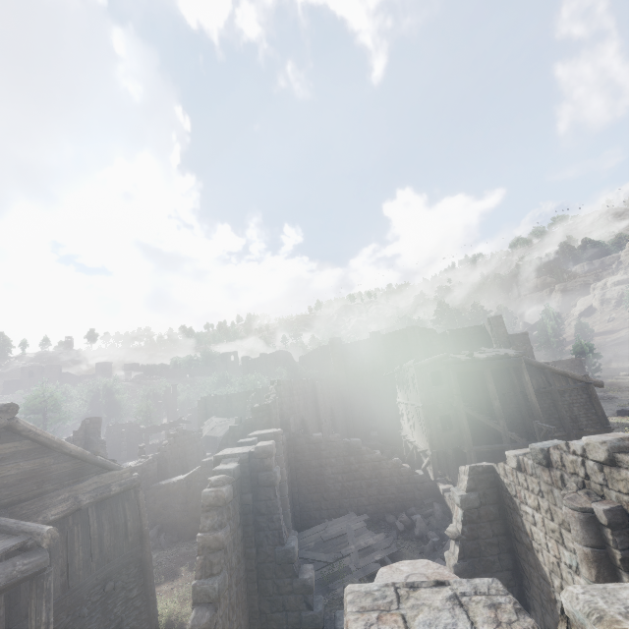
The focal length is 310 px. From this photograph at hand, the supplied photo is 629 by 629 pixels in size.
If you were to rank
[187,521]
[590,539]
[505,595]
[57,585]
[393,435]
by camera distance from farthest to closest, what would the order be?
[393,435] → [187,521] → [57,585] → [590,539] → [505,595]

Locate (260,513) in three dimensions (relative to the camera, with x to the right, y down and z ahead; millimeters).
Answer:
(-1893, 7035, 11117)

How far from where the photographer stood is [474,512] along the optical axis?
10539 millimetres

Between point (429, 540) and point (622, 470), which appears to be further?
point (429, 540)

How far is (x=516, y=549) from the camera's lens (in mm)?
10047

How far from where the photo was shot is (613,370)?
58375mm

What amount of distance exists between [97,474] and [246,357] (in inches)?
2281

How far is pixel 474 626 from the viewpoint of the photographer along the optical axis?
212 cm

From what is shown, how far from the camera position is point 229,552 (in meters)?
9.30

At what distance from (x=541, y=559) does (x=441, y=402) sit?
12.0 m

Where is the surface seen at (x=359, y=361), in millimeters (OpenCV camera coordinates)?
(5368, 5604, 37750)

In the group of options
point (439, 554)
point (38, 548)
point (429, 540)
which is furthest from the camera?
point (429, 540)

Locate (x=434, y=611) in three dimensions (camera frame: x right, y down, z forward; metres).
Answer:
(0.88, 2.16, 2.29)

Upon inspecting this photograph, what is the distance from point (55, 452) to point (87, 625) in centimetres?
542

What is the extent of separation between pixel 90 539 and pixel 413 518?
1501 centimetres

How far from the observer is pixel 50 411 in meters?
41.8

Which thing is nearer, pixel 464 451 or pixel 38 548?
pixel 38 548

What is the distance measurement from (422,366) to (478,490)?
11.0m

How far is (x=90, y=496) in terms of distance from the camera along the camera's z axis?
10688 millimetres

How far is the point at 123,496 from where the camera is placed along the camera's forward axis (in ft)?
39.0

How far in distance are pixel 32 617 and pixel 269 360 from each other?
194 ft

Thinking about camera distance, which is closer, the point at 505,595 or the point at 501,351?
the point at 505,595

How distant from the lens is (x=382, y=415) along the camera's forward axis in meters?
35.8
